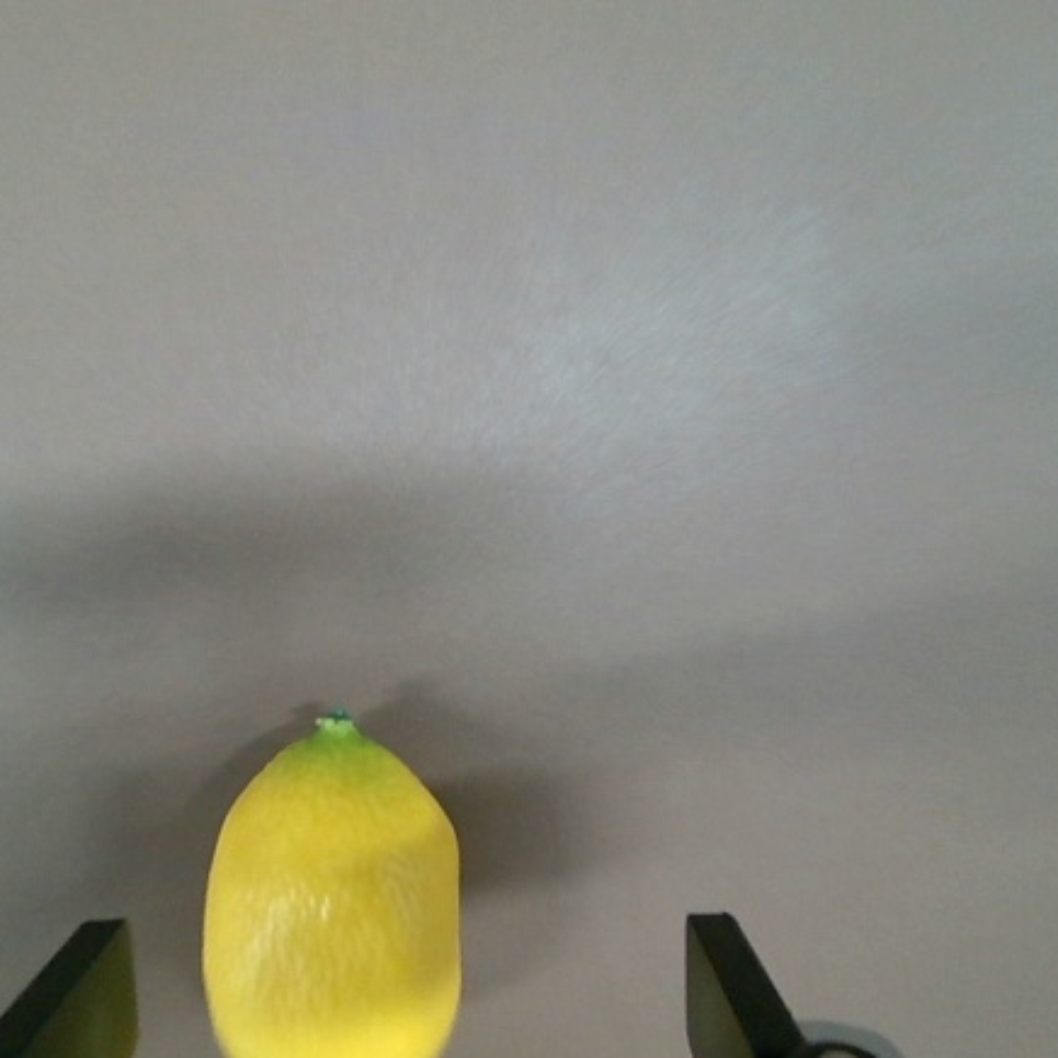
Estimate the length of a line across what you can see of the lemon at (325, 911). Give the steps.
Physical size: about 5.6 cm
Edges: (207, 911), (457, 911)
Size in pixels = 457 - 207 = 250 px
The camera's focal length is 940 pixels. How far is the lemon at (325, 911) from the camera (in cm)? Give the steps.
Distance from the camera = focal length * physical size / size in pixels = 940 * 5.6 / 250 = 21.1 cm
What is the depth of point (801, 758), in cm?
25.9
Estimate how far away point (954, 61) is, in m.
0.235
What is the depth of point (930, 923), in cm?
26.8
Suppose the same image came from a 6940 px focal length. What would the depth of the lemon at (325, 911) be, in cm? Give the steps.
Distance from the camera = focal length * physical size / size in pixels = 6940 * 5.6 / 250 = 155.5 cm
